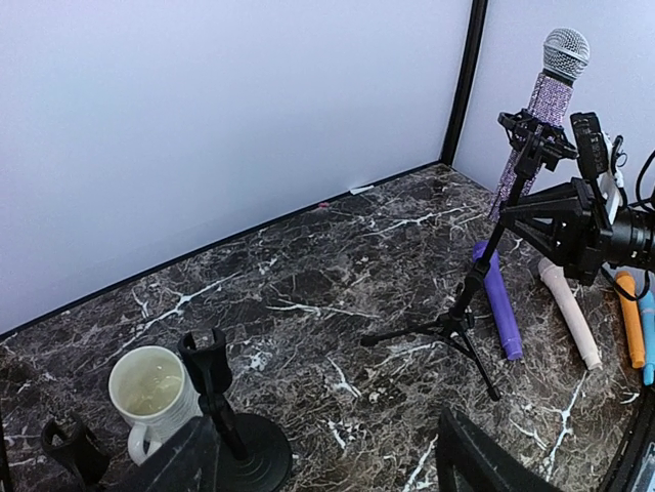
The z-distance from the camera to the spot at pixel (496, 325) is 49 cm.
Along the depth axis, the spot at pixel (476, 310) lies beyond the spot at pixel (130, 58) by 15 cm.
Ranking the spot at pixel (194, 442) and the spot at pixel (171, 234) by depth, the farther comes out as the spot at pixel (171, 234).
